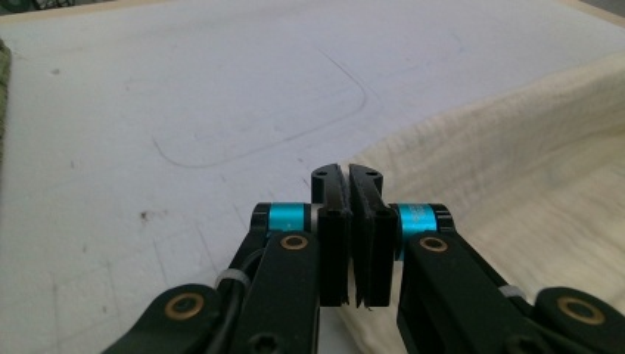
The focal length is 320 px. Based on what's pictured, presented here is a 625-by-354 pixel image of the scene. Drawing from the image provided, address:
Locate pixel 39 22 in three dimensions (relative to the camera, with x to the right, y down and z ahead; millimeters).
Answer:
(-230, -130, 267)

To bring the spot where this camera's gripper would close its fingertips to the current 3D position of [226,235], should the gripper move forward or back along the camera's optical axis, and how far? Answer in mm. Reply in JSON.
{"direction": "forward", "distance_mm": 35}

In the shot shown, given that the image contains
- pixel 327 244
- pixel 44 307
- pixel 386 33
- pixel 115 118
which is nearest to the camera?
pixel 327 244

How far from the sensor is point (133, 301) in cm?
12.7

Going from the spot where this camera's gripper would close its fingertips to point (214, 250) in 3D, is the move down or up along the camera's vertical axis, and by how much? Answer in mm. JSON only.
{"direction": "down", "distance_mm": 25}

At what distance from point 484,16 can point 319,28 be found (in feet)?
0.606

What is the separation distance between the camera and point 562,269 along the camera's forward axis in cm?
14.2

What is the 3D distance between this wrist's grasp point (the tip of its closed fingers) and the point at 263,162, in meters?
0.077

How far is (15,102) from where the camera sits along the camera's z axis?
0.655ft

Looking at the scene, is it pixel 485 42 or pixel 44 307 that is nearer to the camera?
pixel 44 307

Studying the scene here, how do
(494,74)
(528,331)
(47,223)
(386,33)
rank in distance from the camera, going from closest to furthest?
(528,331)
(47,223)
(494,74)
(386,33)

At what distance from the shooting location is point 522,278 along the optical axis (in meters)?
0.136

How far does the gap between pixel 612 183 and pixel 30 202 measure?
31.4 cm

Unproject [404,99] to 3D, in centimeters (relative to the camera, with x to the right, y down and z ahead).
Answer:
(6.6, -5.5, 22.9)

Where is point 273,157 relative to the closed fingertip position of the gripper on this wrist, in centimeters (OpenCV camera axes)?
(-3.2, -1.9, 6.9)

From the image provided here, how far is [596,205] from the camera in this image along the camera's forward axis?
0.175m

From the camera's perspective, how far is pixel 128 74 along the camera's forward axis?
0.227 m

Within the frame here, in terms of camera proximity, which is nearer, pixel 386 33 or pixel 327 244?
pixel 327 244

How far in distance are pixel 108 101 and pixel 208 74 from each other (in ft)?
0.222

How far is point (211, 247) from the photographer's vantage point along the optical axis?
0.144 metres

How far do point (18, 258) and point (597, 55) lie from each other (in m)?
0.449

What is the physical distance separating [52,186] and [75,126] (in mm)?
47

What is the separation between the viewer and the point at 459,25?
1.041 feet

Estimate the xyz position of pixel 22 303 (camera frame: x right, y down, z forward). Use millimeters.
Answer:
(-113, 49, 124)

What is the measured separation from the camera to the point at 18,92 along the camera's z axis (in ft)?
0.679

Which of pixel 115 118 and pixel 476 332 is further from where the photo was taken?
pixel 115 118

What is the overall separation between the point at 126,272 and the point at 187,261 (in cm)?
2.5
